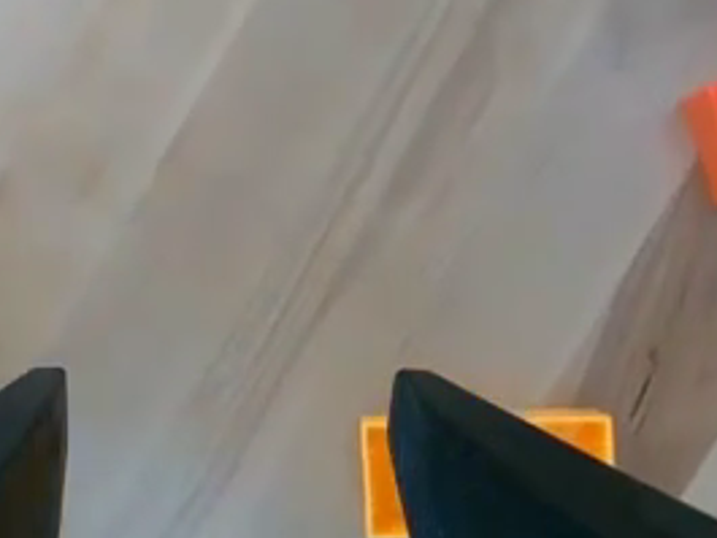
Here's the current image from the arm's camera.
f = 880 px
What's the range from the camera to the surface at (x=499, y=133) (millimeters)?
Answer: Approximately 266 millimetres.
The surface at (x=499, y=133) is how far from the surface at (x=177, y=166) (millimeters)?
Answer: Approximately 94 millimetres.
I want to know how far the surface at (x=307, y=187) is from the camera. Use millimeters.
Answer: Approximately 264 millimetres.
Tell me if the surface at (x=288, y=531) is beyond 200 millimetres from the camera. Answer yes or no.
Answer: Yes.
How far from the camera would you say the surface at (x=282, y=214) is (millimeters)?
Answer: Approximately 263 millimetres.
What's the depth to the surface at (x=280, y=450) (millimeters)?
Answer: Approximately 260 millimetres.
